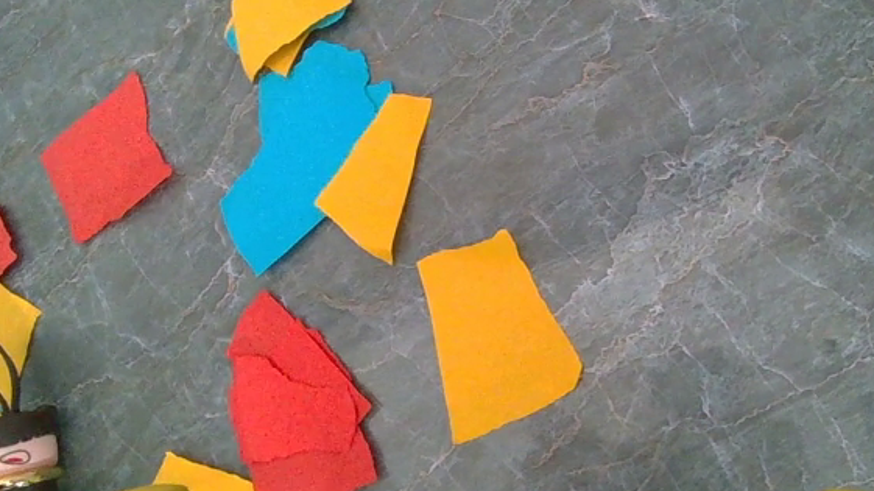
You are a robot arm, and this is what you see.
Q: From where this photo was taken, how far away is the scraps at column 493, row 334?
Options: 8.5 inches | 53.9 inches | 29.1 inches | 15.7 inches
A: 8.5 inches
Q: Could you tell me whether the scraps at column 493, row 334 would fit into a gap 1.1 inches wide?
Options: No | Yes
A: No
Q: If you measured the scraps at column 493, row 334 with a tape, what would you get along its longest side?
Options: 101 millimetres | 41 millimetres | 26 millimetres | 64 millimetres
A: 64 millimetres
